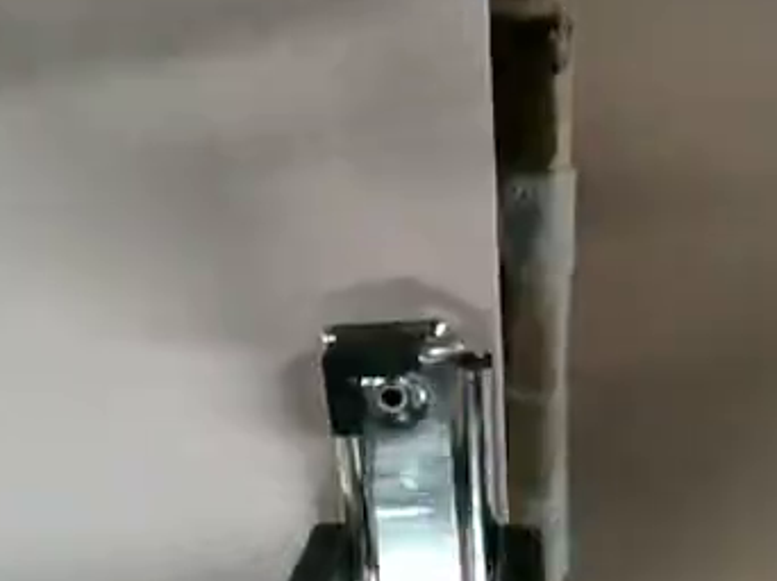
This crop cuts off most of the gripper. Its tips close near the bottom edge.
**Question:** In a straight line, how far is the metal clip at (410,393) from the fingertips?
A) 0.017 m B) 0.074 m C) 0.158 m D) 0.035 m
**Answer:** D) 0.035 m

